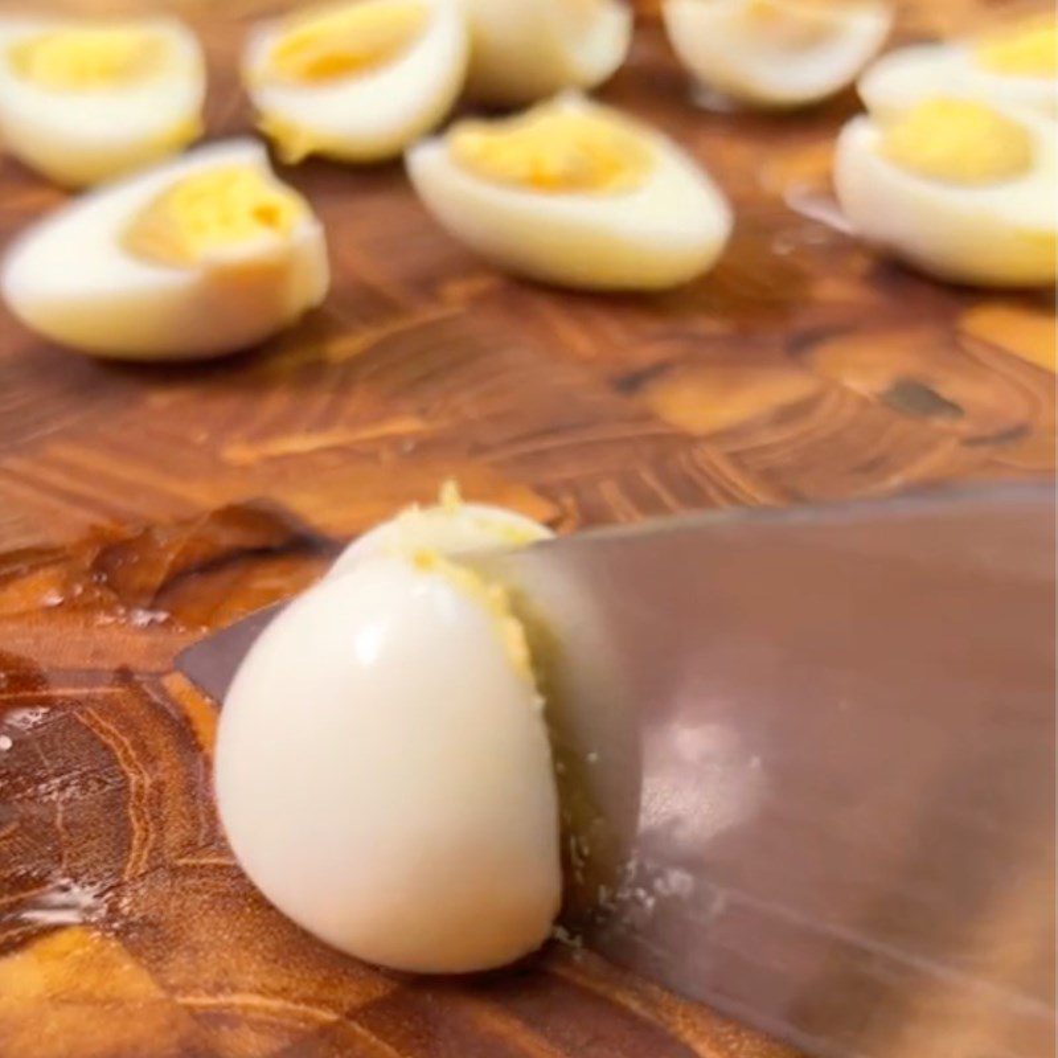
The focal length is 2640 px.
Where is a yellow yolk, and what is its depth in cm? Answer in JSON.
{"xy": [554, 152], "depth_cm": 38.7}
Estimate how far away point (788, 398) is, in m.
0.362
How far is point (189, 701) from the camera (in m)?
0.300
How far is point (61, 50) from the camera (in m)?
0.424
